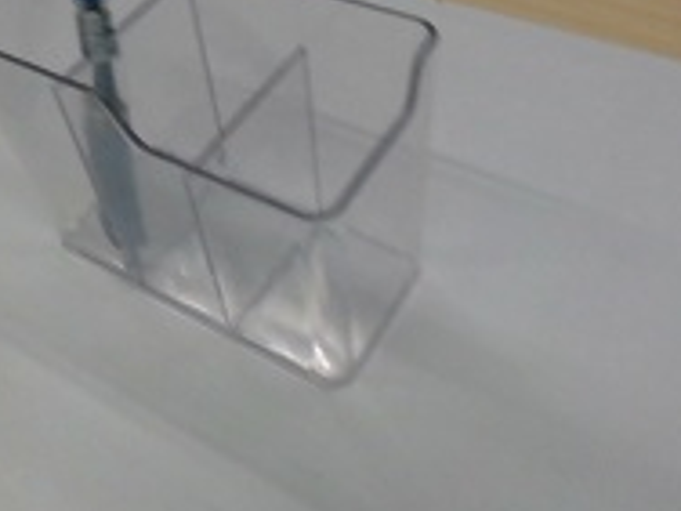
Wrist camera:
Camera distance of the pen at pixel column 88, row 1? 0.242 meters
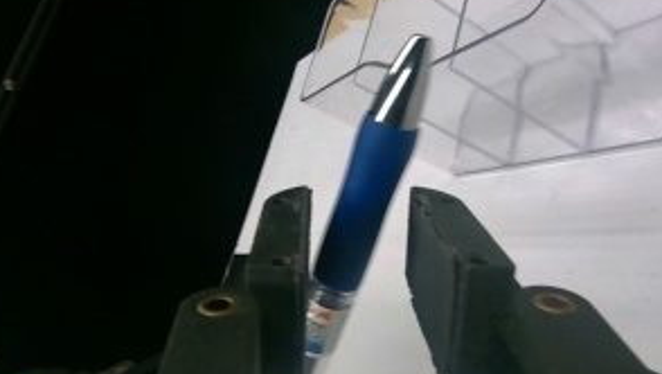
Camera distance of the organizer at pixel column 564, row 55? 0.151 meters
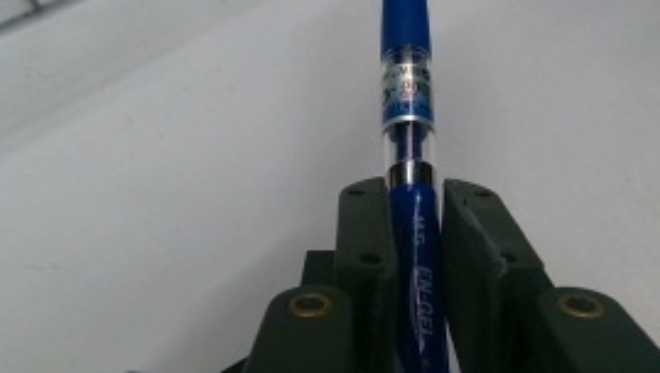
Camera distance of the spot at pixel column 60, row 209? 0.147 meters
